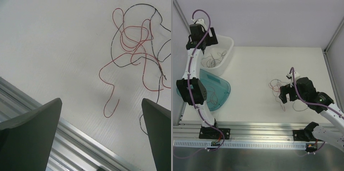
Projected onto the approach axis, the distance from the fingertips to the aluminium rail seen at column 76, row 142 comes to 1 in.
